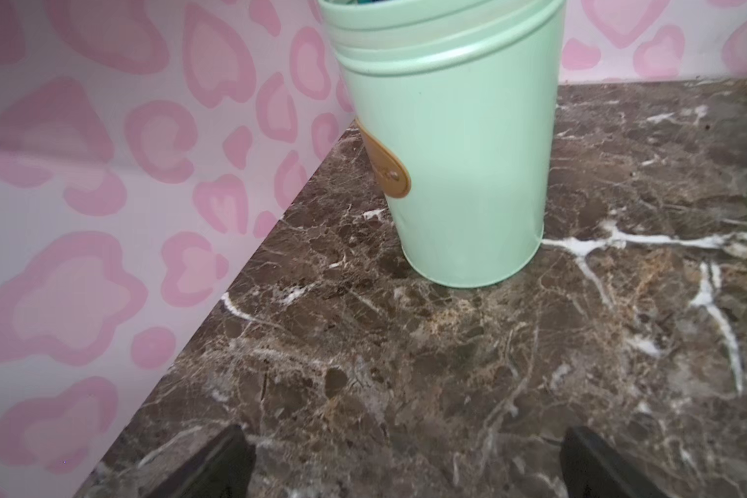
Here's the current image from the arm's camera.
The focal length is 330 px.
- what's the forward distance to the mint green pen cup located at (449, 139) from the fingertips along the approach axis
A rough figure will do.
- 9 cm
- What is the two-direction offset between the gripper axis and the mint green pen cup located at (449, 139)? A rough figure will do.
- right by 2 cm, then up by 7 cm
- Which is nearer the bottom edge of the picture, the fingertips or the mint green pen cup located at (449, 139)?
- the fingertips
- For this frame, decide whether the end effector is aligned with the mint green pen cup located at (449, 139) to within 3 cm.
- no
